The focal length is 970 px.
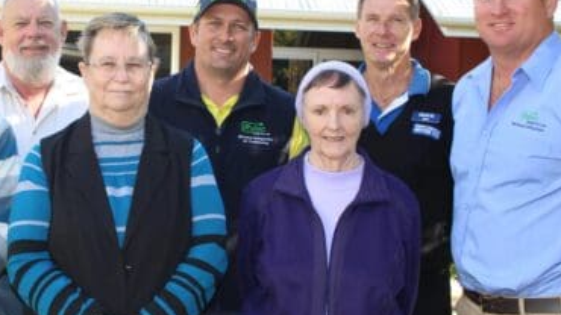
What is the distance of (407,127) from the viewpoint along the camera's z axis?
416 centimetres

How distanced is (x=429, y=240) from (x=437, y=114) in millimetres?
533

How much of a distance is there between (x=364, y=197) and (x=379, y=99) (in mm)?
904

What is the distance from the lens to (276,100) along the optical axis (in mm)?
4365

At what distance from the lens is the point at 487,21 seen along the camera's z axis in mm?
3689

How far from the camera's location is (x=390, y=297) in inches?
136

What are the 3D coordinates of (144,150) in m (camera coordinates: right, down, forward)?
(-0.48, -0.02, 3.39)

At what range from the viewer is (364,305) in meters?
3.39

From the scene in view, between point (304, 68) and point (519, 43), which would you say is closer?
point (519, 43)

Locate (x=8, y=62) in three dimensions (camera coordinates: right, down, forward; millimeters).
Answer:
(-1298, -454, 4577)

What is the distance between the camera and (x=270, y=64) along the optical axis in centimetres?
1341

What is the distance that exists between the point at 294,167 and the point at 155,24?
867 centimetres

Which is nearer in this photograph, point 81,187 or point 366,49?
point 81,187

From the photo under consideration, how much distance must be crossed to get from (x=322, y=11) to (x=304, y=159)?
827 centimetres

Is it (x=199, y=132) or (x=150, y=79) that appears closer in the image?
(x=150, y=79)

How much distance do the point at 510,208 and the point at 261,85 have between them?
52.0 inches

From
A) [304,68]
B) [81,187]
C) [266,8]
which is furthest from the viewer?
[304,68]

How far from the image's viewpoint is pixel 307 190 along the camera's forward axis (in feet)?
11.5

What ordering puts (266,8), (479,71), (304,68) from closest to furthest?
(479,71)
(266,8)
(304,68)

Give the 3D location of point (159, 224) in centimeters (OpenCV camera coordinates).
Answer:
(-41, 23, 331)

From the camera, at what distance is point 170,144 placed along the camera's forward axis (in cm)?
343

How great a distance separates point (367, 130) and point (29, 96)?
162 centimetres

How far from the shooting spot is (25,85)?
15.0ft
